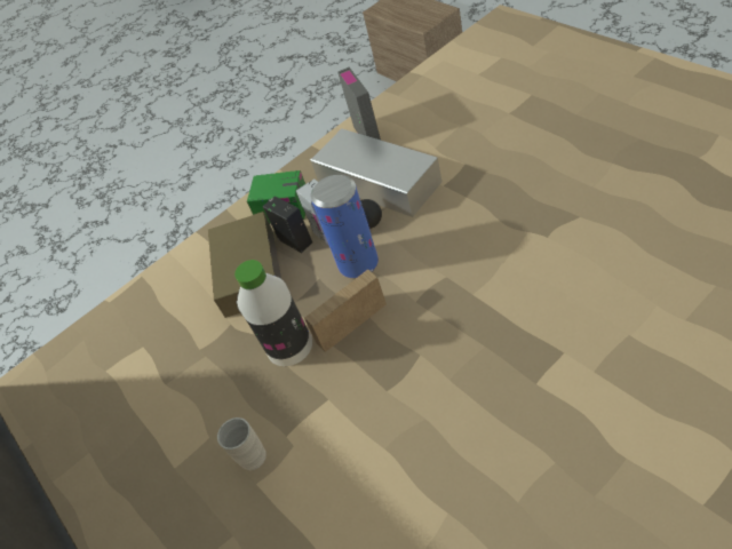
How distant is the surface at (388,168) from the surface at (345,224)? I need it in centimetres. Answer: 16 centimetres
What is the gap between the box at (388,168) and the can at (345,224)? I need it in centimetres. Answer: 7 centimetres
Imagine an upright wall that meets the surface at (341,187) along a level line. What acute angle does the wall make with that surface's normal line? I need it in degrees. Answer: 0°
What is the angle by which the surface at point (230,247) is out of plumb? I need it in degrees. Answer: 90°
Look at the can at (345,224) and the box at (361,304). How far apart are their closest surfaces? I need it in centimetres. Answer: 3 centimetres
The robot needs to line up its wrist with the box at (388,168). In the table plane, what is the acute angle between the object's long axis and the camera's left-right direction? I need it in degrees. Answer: 37°
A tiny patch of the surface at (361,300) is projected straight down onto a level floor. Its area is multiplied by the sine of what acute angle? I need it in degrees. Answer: 0°
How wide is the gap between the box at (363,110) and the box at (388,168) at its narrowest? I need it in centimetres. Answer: 1 centimetre
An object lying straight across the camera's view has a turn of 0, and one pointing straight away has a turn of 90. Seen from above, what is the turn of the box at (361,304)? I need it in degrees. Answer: 38°
